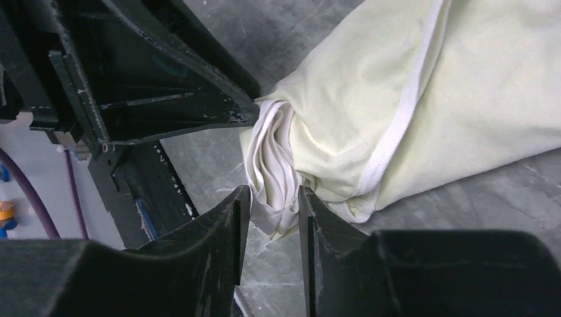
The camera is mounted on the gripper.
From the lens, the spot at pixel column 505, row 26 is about 11.3 centimetres away.
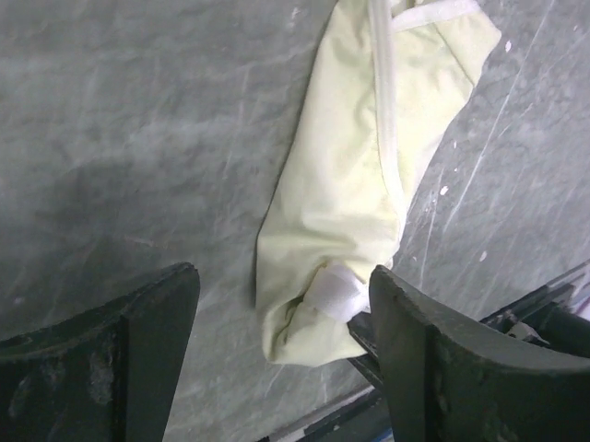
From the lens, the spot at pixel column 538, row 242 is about 40.4 centimetres away.
